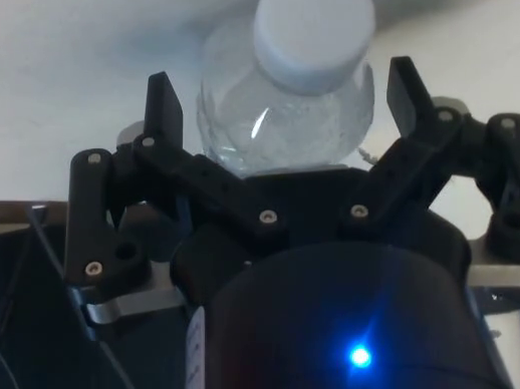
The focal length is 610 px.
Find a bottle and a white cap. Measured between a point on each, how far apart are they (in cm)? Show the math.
Bottle: at (286, 98), depth ≈ 18.2 cm
White cap: at (315, 10), depth ≈ 16.0 cm
Offset across the image ≈ 2.1 cm
Depth offset = 18.2 - 16.0 = 2.2 cm
Distance = sqrt(offset across the image^2 + depth offset^2) = sqrt(2.1^2 + 2.2^2) = 3.0 cm
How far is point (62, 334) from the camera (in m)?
1.617
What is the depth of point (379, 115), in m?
0.410
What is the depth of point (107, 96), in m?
0.318
